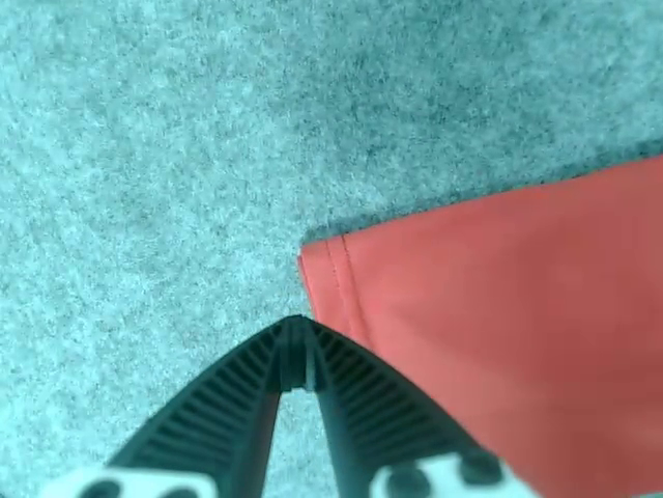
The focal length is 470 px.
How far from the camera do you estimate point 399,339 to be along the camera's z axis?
20.1 cm

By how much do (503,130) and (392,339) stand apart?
9.7cm

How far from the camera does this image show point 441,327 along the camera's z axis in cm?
20.0

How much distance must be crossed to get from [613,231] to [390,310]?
0.307 ft

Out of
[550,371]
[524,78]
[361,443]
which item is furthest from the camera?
[550,371]

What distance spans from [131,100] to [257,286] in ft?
0.300

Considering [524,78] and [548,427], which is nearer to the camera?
[524,78]

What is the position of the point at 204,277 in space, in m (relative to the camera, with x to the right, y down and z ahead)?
(-0.055, 0.012, 0.204)

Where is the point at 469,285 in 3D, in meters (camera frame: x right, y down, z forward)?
(0.059, 0.015, 0.196)

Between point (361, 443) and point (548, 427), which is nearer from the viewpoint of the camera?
point (361, 443)

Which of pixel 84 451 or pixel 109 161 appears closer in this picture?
pixel 109 161

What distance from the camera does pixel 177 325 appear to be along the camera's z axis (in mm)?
208

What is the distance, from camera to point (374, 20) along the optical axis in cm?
17.8

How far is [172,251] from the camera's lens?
20.2 cm

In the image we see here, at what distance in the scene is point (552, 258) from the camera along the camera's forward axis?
0.625 feet

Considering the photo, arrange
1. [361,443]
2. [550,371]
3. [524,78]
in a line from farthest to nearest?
[550,371] → [524,78] → [361,443]

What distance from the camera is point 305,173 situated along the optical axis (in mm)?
192

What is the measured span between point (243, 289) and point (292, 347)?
3.54 inches

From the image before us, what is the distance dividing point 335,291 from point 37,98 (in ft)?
0.473

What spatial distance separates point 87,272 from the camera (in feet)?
0.677

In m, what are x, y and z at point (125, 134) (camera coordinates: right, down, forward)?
(-0.083, -0.047, 0.192)

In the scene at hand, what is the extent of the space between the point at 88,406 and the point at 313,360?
0.158 m

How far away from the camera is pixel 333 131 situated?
188 mm
